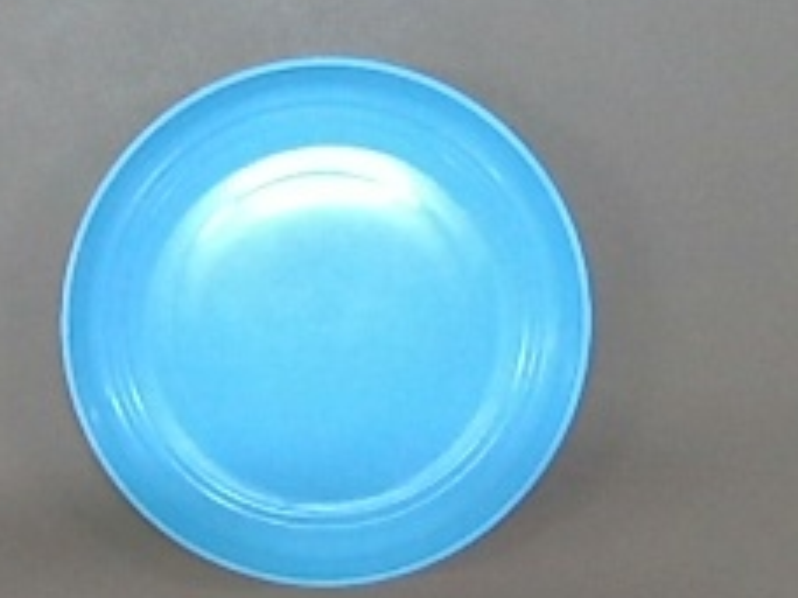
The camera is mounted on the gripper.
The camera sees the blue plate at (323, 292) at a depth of 0.524 m.
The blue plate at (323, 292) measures 0.197 m across.
